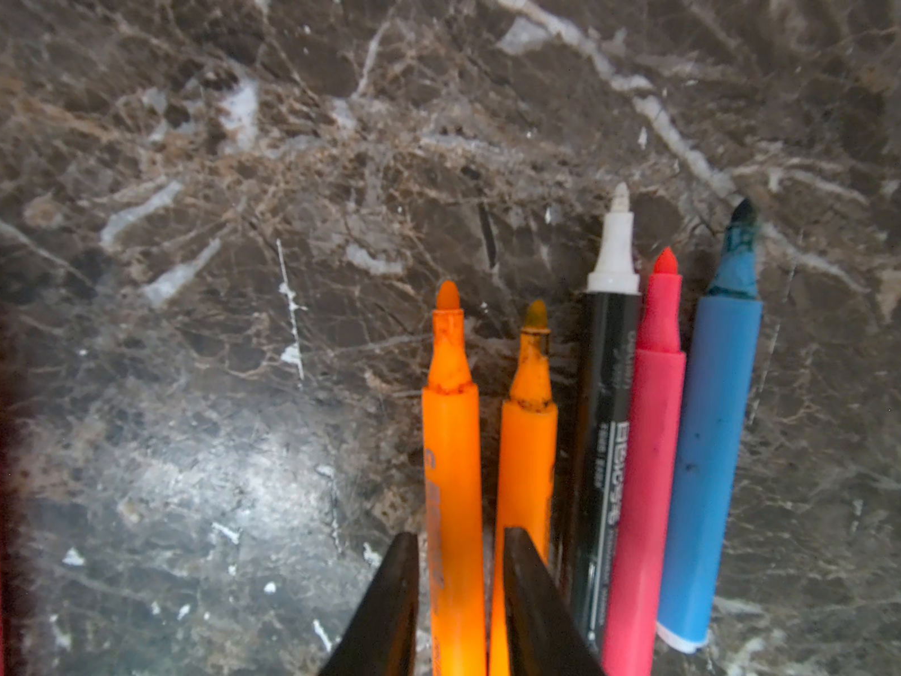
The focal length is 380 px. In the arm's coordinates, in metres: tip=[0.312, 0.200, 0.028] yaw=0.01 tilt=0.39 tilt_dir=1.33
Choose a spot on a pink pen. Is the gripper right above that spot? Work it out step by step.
Pink pen: pixel (659, 357)
Going straight down, the gripper lands at: (460, 542)
Error right in the picture: about 0.051 m
Error up in the picture: about 0.044 m
Picture right, in the arm's axes = (cos(yaw), sin(yaw)) = (cos(0.01), sin(0.01)) = (1.000, 0.010)
Picture up, in the arm's axes = (-sin(yaw), cos(yaw)) = (-0.010, 1.000)
Move = error right * picture right + error up * picture up = 0.051 * (1.000, 0.010) + 0.044 * (-0.010, 1.000) = (0.051, 0.045) m
Target = tip + move = (0.312, 0.200) + (0.051, 0.045) = (0.363, 0.245) m
Distance to move = sqrt(0.051^2 + 0.045^2) = 0.068 m
Lined up (within 0.02 m)? 0.068 >= 0.02, so no
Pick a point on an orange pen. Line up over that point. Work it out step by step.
Orange pen: pixel (448, 400)
Going straight down, the gripper lands at: (460, 542)
Error right in the picture: about -0.004 m
Error up in the picture: about 0.035 m
Picture right, in the arm's axes = (cos(yaw), sin(yaw)) = (cos(0.01), sin(0.01)) = (1.000, 0.010)
Picture up, in the arm's axes = (-sin(yaw), cos(yaw)) = (-0.010, 1.000)
Move = error right * picture right + error up * picture up = -0.004 * (1.000, 0.010) + 0.035 * (-0.010, 1.000) = (-0.004, 0.035) m
Target = tip + move = (0.312, 0.200) + (-0.004, 0.035) = (0.308, 0.235) m
Distance to move = sqrt((-0.004)^2 + 0.035^2) = 0.035 m
Lined up to begin with (within 0.02 m)? 0.035 >= 0.02, so no
